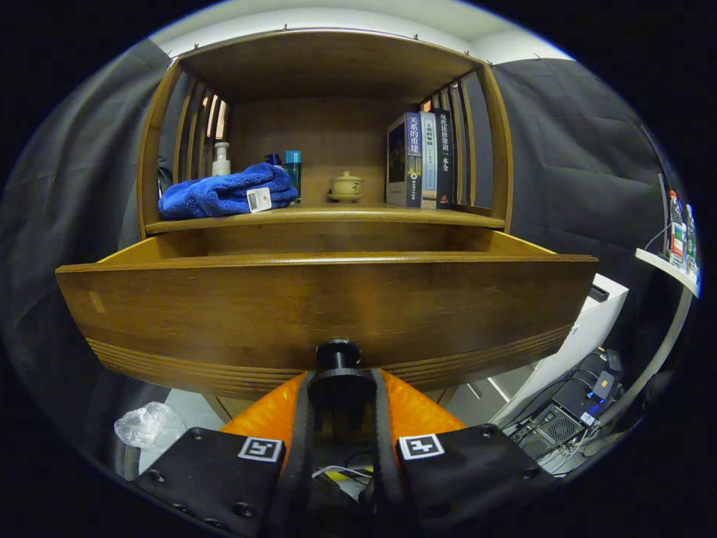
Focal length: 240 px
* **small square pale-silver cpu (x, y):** not in the image
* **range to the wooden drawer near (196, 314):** 12.3 centimetres
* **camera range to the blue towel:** 27.2 centimetres
